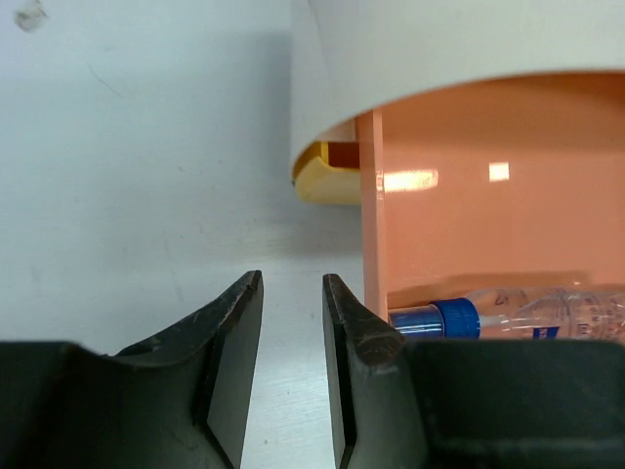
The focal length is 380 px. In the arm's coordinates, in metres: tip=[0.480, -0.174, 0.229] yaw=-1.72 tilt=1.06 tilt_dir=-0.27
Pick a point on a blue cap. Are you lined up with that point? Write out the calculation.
Blue cap: at (459, 318)
Going straight down, the gripper lands at: (256, 291)
Offset right in the picture ≈ 0.085 m
Offset up in the picture ≈ -0.015 m
Picture right, in the arm's axes = (cos(yaw), sin(yaw)) = (cos(-1.72), sin(-1.72)) = (-0.149, -0.989)
Picture up, in the arm's axes = (-sin(yaw), cos(yaw)) = (0.989, -0.149)
Move = offset right * picture right + offset up * picture up = 0.085 * (-0.149, -0.989) + (-0.015) * (0.989, -0.149) = (-0.028, -0.082) m
New position = tip + move = (0.480, -0.174) + (-0.028, -0.082) = (0.452, -0.256) m
Length of the move = sqrt((-0.028)^2 + (-0.082)^2) = 0.087 m
Lined up (within 0.02 m)? 0.087 >= 0.02, so no
